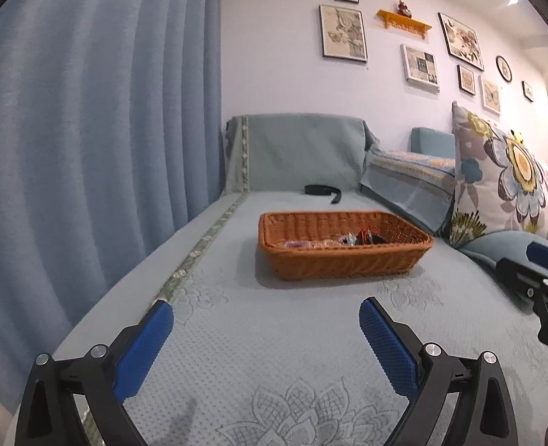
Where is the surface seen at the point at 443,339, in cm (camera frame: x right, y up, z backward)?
(20.3, -13.3, -19.7)

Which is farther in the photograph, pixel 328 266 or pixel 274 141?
pixel 274 141

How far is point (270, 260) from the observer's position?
326 millimetres

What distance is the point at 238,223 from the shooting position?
0.646m

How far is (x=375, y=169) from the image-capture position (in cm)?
108.9

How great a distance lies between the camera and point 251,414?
0.145 meters

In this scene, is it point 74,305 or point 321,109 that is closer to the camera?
point 74,305

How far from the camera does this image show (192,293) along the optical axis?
1.056 ft

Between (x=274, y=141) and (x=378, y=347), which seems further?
(x=274, y=141)

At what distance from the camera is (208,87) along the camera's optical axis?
1.047 meters

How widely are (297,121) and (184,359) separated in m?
1.266

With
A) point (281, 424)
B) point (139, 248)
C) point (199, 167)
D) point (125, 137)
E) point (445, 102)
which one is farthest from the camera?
point (445, 102)

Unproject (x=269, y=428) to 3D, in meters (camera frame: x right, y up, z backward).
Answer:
(-0.002, -0.161, -0.131)

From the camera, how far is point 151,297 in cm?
31.1

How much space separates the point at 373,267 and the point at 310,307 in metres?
0.124

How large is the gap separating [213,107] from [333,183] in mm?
768

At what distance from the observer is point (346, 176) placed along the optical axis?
1221 mm

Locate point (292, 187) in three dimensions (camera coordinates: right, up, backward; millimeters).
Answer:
(99, 191, -1235)

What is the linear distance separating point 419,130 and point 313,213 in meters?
1.297

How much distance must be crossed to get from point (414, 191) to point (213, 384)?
2.630 feet

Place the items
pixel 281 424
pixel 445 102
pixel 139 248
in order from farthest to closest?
pixel 445 102 → pixel 139 248 → pixel 281 424

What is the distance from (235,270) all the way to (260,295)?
3.46 inches

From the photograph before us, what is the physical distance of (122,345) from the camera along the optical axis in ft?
0.211
